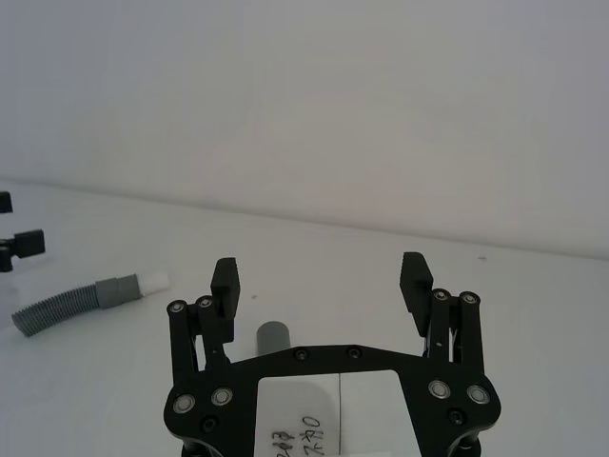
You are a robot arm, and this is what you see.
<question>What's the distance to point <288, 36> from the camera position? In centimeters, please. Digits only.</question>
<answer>37</answer>
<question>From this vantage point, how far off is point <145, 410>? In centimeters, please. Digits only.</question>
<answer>27</answer>
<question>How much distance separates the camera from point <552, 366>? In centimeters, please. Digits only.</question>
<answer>32</answer>
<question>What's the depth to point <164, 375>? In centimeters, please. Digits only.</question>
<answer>30</answer>
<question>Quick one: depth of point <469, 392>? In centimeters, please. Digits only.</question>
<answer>11</answer>
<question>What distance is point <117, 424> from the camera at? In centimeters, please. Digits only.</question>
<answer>26</answer>
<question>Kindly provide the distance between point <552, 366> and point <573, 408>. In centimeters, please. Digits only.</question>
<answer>4</answer>
